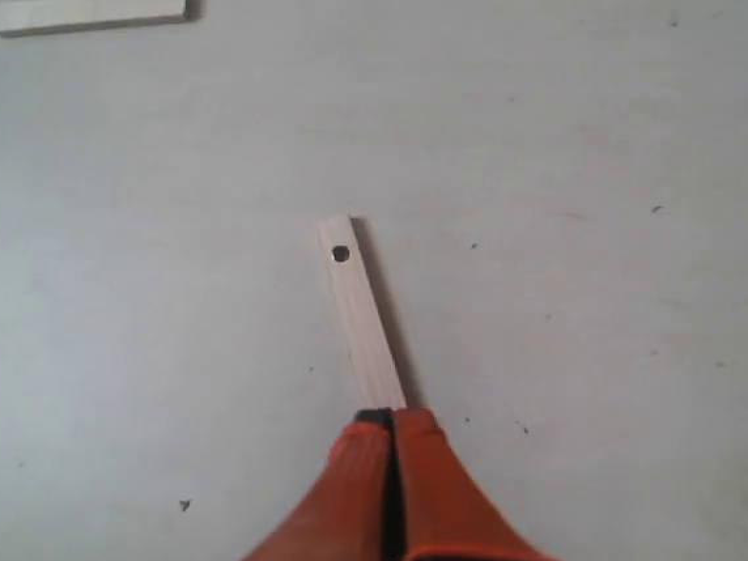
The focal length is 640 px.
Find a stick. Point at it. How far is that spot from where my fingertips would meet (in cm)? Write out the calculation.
Where the fingertips would meet: pixel (394, 455), depth ≈ 12.0 cm
Stick: pixel (370, 357), depth ≈ 27.9 cm
Forward = object depth - fingertip depth = 27.9 - 12.0 = 15.9 cm
Right of the fingertips ≈ -1.1 cm
Down from the fingertips ≈ 0.0 cm
Straight-line distance = sqrt(forward^2 + right^2 + down^2) = sqrt(15.9^2 + (-1.1)^2 + 0.0^2) = 15.9 cm
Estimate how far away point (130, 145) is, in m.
0.327
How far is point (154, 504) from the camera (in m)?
0.280
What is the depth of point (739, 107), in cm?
28.0
